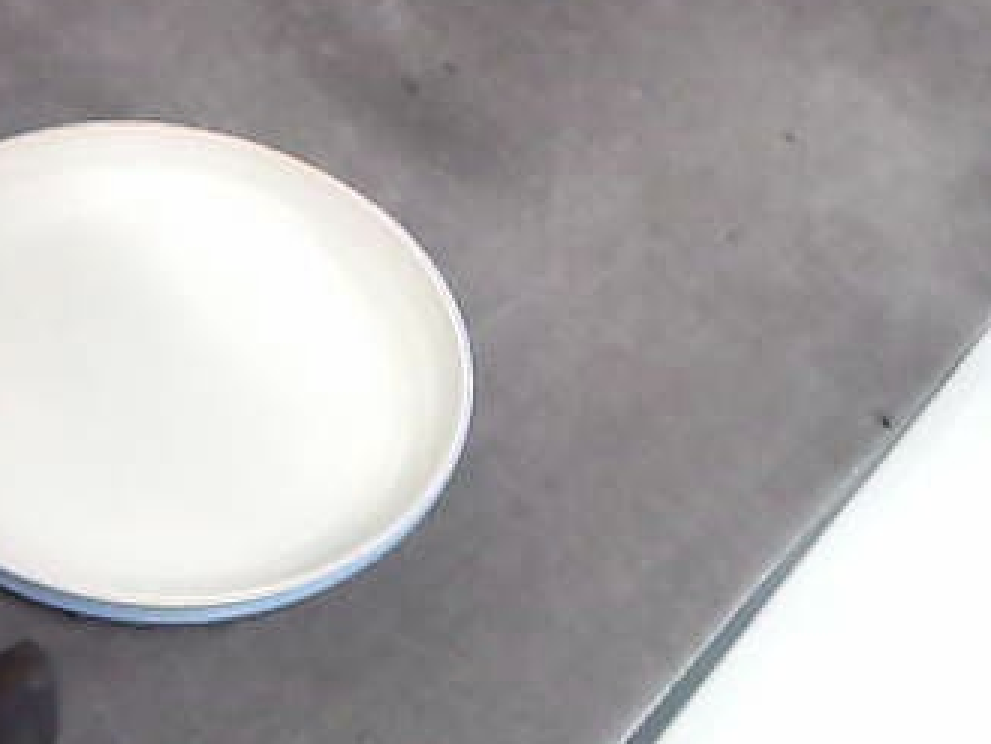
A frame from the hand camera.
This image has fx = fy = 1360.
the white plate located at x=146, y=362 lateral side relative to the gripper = left
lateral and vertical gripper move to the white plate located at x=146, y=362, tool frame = left by 15.1 cm, then down by 10.5 cm
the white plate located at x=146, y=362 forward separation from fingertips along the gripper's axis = 34.8 cm
